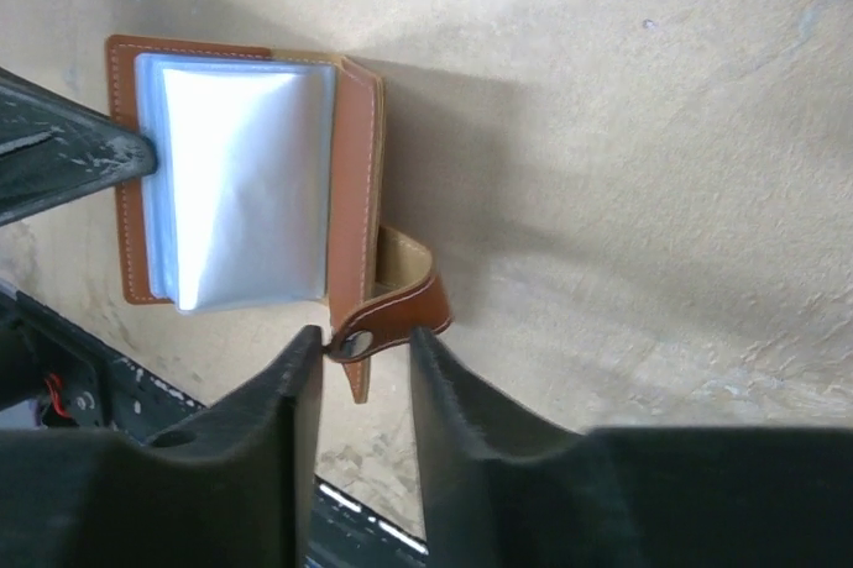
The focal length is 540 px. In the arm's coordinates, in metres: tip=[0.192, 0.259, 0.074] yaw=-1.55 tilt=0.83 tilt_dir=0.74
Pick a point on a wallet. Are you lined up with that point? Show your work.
Wallet: pixel (377, 264)
Going straight down, the gripper lands at: (379, 327)
Gap right in the picture ~ -0.021 m
Gap up in the picture ~ 0.008 m
Picture right, in the arm's axes = (cos(yaw), sin(yaw)) = (cos(-1.55), sin(-1.55)) = (0.021, -1.000)
Picture up, in the arm's axes = (-sin(yaw), cos(yaw)) = (1.000, 0.021)
Move = gap right * picture right + gap up * picture up = -0.021 * (0.021, -1.000) + 0.008 * (1.000, 0.021) = (0.008, 0.021) m
Target = tip + move = (0.192, 0.259) + (0.008, 0.021) = (0.200, 0.280) m
Length of the move = sqrt(0.008**2 + 0.021**2) = 0.022 m
Lined up (within 0.02 m)? 0.022 >= 0.02, so no
